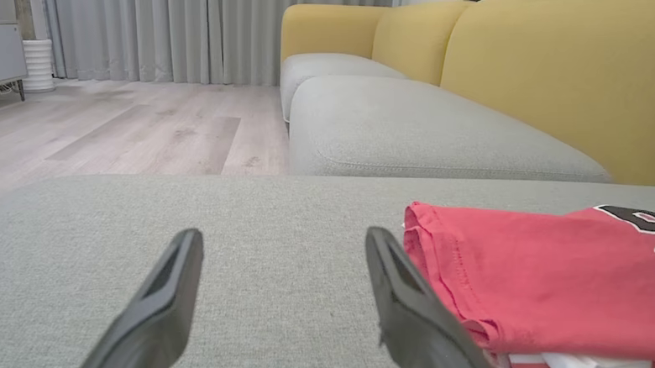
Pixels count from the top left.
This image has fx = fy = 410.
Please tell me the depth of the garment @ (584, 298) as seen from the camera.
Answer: The garment @ (584, 298) sits about 24.9 centimetres away.
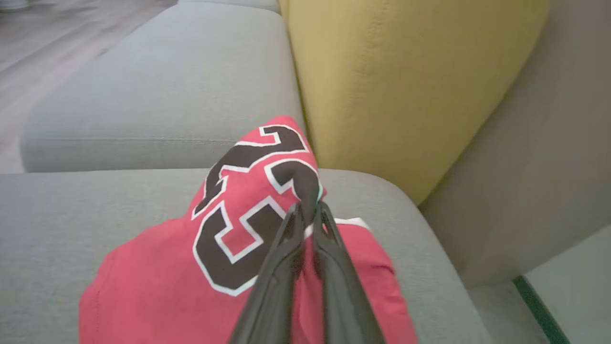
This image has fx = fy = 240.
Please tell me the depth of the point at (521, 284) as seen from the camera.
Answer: The point at (521, 284) sits about 62.4 centimetres away.
